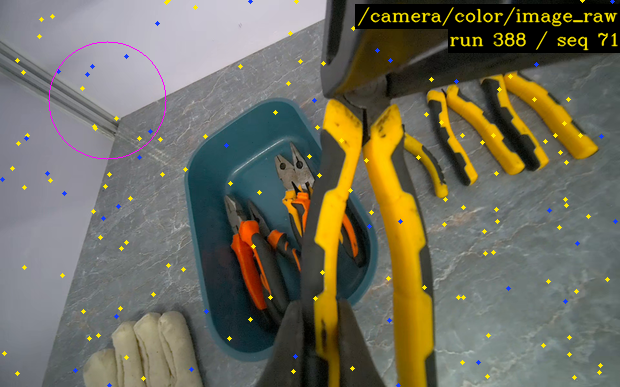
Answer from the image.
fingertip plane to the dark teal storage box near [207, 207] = 0.17 metres.
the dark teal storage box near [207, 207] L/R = Left.
